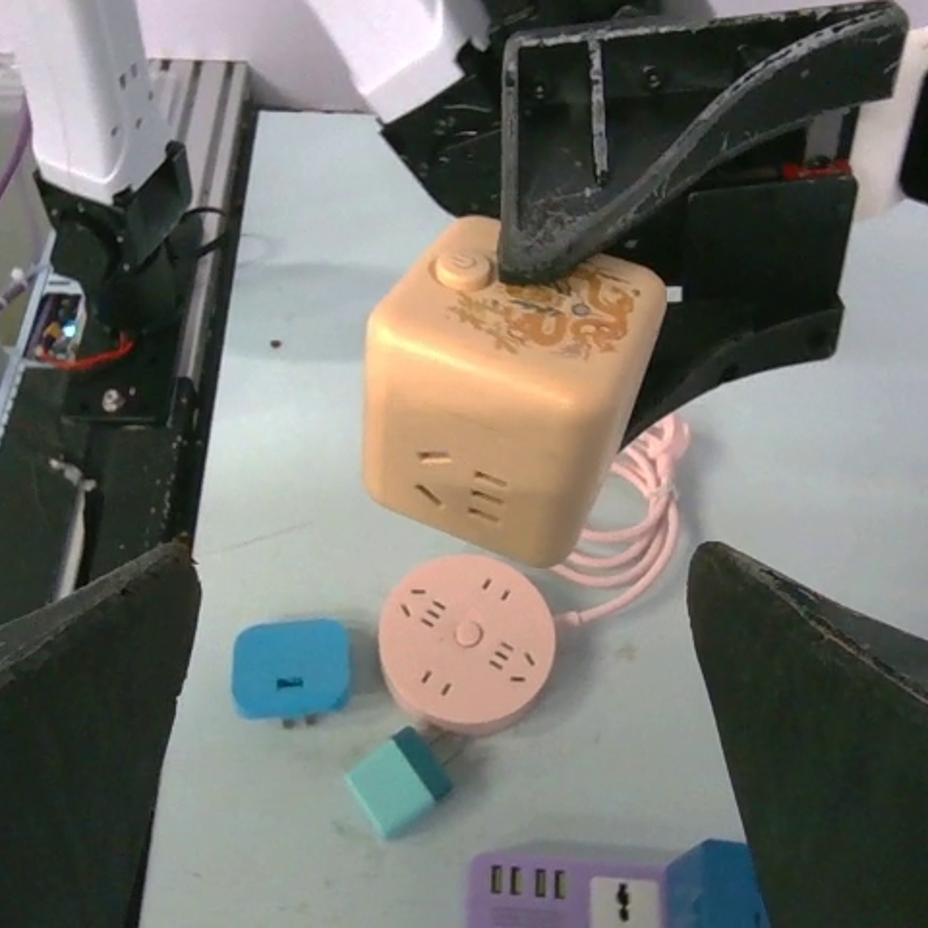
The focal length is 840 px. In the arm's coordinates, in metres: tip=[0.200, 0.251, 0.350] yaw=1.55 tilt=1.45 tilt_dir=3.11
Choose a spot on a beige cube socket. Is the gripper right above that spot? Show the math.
Beige cube socket: at (515, 410)
Going straight down, the gripper lands at: (405, 850)
Offset right in the image: about 0.016 m
Offset up in the image: about 0.035 m
Image right, in the arm's axes = (cos(yaw), sin(yaw)) = (cos(1.55), sin(1.55)) = (0.021, 1.000)
Image up, in the arm's axes = (-sin(yaw), cos(yaw)) = (-1.000, 0.021)
Move = offset right * image right + offset up * image up = 0.016 * (0.021, 1.000) + 0.035 * (-1.000, 0.021) = (-0.035, 0.017) m
Target = tip + move = (0.200, 0.251) + (-0.035, 0.017) = (0.165, 0.268) m
Distance to move = sqrt((-0.035)^2 + 0.017^2) = 0.039 m
Lined up (within 0.02 m)? 0.039 >= 0.02, so no
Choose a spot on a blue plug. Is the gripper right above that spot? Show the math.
Blue plug: at (718, 880)
Going straight down, the gripper lands at: (405, 850)
Offset right in the image: about 0.135 m
Offset up in the image: about -0.024 m
Image right, in the arm's axes = (cos(yaw), sin(yaw)) = (cos(1.55), sin(1.55)) = (0.021, 1.000)
Image up, in the arm's axes = (-sin(yaw), cos(yaw)) = (-1.000, 0.021)
Move = offset right * image right + offset up * image up = 0.135 * (0.021, 1.000) + (-0.024) * (-1.000, 0.021) = (0.027, 0.134) m
Target = tip + move = (0.200, 0.251) + (0.027, 0.134) = (0.227, 0.385) m
Distance to move = sqrt(0.027^2 + 0.134^2) = 0.137 m
Lined up (within 0.02 m)? 0.137 >= 0.02, so no
